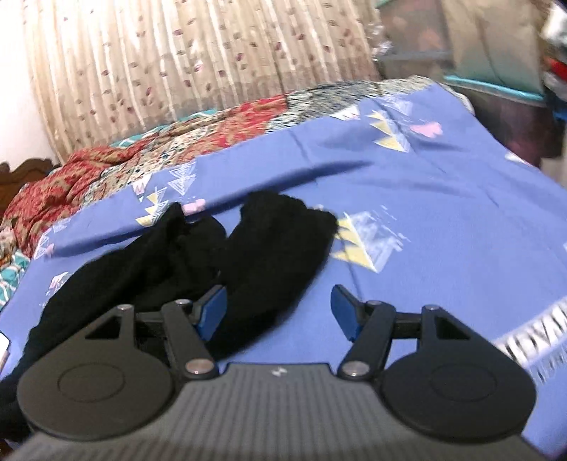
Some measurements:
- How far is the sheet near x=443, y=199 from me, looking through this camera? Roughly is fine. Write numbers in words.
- Three hundred one millimetres.
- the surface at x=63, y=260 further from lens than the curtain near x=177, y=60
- No.
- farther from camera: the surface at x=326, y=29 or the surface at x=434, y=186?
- The surface at x=326, y=29.
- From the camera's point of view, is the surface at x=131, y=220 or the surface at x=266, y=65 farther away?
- The surface at x=266, y=65.
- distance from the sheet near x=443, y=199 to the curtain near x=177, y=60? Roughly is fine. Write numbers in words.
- One thousand one hundred ninety-eight millimetres.
